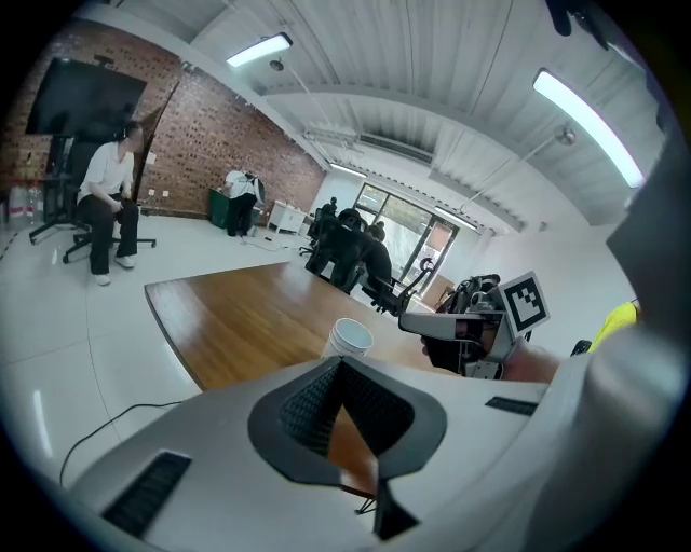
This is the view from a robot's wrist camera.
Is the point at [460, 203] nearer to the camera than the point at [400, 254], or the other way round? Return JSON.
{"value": "point at [460, 203]"}

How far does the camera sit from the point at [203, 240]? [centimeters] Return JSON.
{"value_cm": 195}

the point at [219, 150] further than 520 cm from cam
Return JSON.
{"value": false}

